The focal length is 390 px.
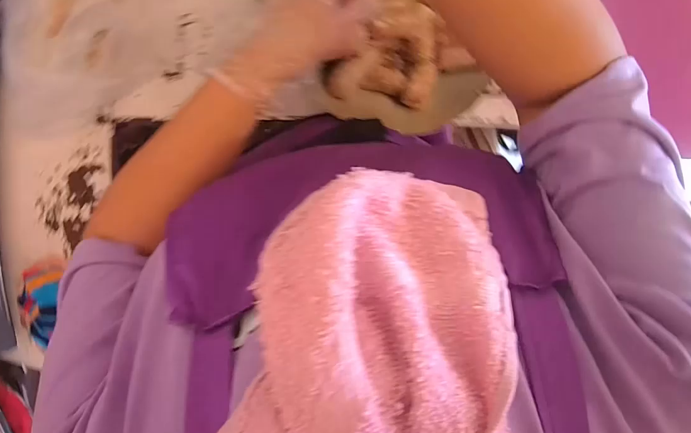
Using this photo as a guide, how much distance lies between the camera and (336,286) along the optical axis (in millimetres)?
117

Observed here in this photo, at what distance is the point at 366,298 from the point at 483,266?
47 mm

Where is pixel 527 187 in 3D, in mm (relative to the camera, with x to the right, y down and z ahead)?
(112, -14, 217)

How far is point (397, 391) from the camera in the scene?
0.381 ft

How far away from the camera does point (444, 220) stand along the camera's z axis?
0.16 meters

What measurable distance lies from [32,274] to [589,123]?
0.64 metres

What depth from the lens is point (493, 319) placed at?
5.21 inches

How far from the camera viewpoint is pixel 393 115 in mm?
447

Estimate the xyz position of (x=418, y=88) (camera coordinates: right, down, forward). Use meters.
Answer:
(0.091, -0.153, 0.446)

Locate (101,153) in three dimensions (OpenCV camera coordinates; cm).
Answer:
(-32.3, -7.5, 43.4)

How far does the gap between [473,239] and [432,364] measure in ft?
0.19

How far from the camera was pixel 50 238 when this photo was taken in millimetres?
441

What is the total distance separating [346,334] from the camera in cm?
11.3

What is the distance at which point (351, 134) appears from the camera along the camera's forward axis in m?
0.35

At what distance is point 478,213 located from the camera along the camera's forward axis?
7.35 inches

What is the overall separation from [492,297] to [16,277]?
26.34 inches
